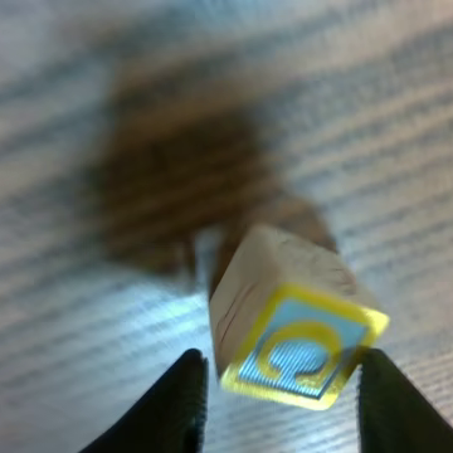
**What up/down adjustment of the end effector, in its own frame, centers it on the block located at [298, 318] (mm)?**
up: 17

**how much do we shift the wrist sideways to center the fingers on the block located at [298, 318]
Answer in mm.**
right: 6

